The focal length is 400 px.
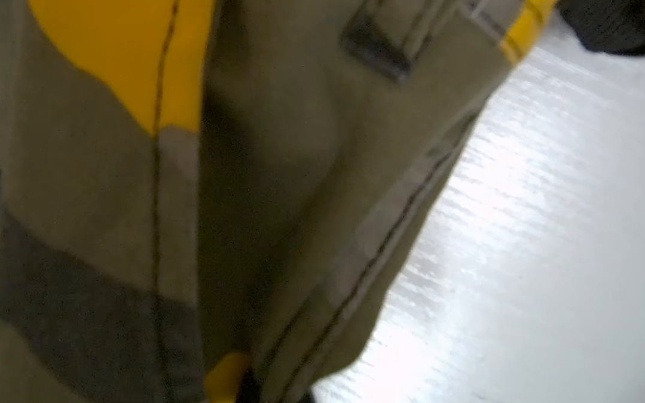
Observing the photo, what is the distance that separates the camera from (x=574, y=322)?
11.2 cm

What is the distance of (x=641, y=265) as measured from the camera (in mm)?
108

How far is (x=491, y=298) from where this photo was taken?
0.365ft

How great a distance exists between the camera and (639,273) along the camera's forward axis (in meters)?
0.108

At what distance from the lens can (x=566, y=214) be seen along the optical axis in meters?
0.105

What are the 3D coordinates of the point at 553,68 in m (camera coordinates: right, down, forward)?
(0.050, -0.028, 0.094)

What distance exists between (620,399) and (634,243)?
0.040m

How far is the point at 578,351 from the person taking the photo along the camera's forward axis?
115mm

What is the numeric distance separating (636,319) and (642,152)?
0.128ft

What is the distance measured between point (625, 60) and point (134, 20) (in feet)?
0.336

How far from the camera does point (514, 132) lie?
99 millimetres

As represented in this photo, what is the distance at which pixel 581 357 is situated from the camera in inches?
4.54

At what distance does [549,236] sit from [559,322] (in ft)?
0.071

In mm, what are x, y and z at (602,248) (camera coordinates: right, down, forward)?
(65, 10, 107)

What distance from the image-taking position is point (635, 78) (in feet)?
0.312

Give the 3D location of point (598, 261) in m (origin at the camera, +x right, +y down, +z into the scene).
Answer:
(0.065, 0.013, 0.108)

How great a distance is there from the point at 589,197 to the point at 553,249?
0.014 meters

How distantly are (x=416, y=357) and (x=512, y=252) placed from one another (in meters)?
0.036
